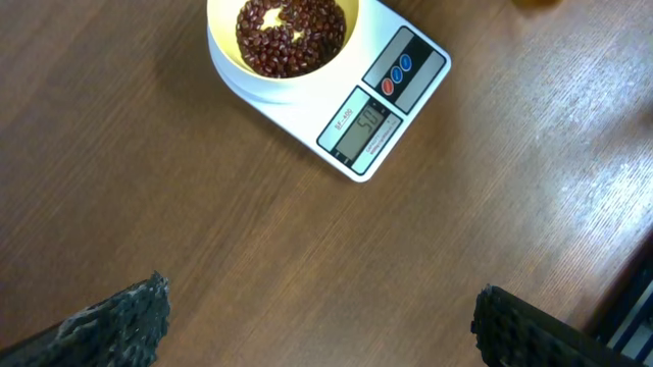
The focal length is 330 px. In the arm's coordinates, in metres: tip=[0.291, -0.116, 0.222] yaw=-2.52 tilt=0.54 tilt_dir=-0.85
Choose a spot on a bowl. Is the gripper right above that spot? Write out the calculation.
Bowl: at (268, 86)
Spot straight below the gripper: (339, 237)
Error right in the image ≈ -0.058 m
Error up in the image ≈ 0.127 m
Image right, in the arm's axes = (cos(yaw), sin(yaw)) = (cos(-2.52), sin(-2.52)) = (-0.813, -0.582)
Image up, in the arm's axes = (-sin(yaw), cos(yaw)) = (0.582, -0.813)
Move = error right × image right + error up × image up = -0.058 × (-0.813, -0.582) + 0.127 × (0.582, -0.813) = (0.121, -0.069) m
Goal = tip + move = (0.291, -0.116) + (0.121, -0.069) = (0.412, -0.185) m
Distance to move = √(0.121² + (-0.069)²) = 0.139 m
Lined up (within 0.02 m)? 0.139 ≥ 0.02, so no
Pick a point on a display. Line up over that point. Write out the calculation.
Display: at (368, 121)
Spot straight below the gripper: (339, 237)
Error right in the image ≈ 0.026 m
Error up in the image ≈ 0.109 m
Image right, in the arm's axes = (cos(yaw), sin(yaw)) = (cos(-2.52), sin(-2.52)) = (-0.813, -0.582)
Image up, in the arm's axes = (-sin(yaw), cos(yaw)) = (0.582, -0.813)
Move = error right × image right + error up × image up = 0.026 × (-0.813, -0.582) + 0.109 × (0.582, -0.813) = (0.042, -0.104) m
Goal = tip + move = (0.291, -0.116) + (0.042, -0.104) = (0.333, -0.220) m
Distance to move = √(0.042² + (-0.104)²) = 0.112 m
Lined up before moving (within 0.02 m)? 0.112 ≥ 0.02, so no
